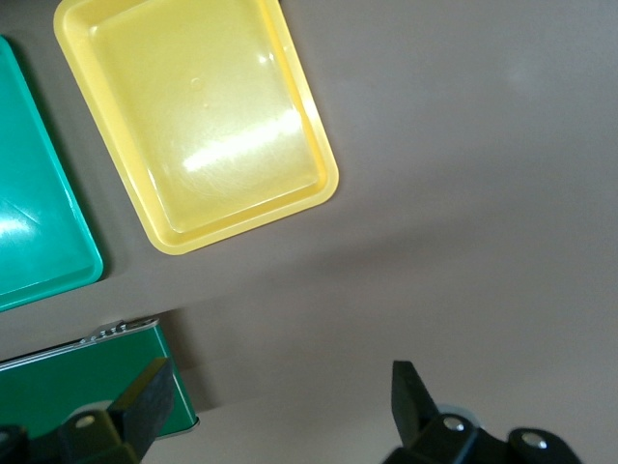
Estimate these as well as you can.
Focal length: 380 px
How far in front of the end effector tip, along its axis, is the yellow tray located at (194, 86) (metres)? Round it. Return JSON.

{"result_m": 0.34}

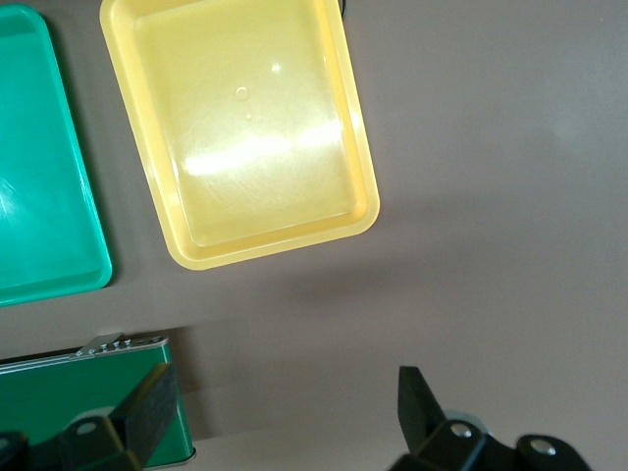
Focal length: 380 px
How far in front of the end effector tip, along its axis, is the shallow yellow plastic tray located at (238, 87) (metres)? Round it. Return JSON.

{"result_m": 0.32}

